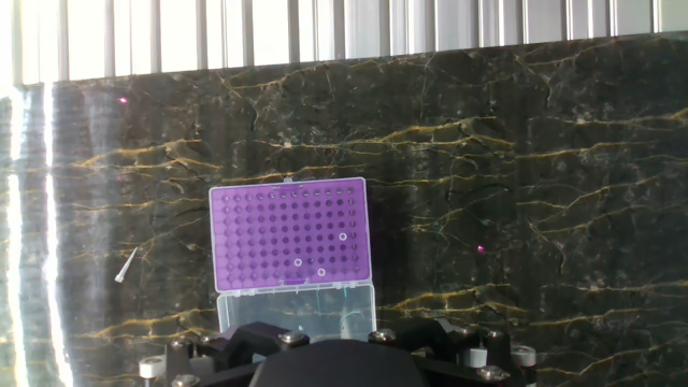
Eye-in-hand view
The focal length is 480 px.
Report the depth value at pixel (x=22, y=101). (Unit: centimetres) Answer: about 41.9 centimetres
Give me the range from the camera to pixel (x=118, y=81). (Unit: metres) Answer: about 0.421 metres
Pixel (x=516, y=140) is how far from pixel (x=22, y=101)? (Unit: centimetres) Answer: about 43.0 centimetres
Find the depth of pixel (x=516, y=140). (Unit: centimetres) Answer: about 42.8 centimetres
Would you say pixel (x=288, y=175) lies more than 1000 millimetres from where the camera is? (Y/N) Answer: N
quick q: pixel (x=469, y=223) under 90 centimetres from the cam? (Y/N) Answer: Y
